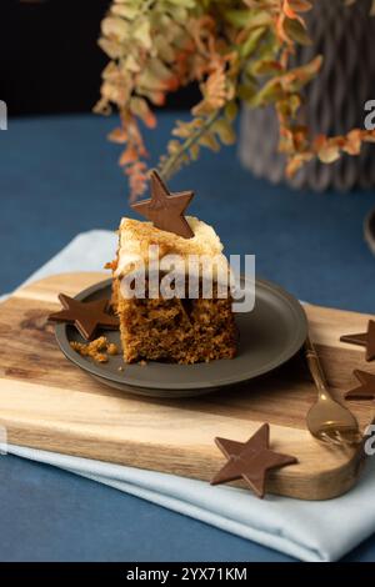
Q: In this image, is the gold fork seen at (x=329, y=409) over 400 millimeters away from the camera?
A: yes
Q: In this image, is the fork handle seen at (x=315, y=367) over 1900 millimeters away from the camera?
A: no
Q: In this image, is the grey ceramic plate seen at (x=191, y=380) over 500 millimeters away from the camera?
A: yes
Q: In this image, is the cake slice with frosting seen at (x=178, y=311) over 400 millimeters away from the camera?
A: yes
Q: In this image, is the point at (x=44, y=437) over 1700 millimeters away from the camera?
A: no
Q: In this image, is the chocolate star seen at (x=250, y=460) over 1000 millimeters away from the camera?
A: no
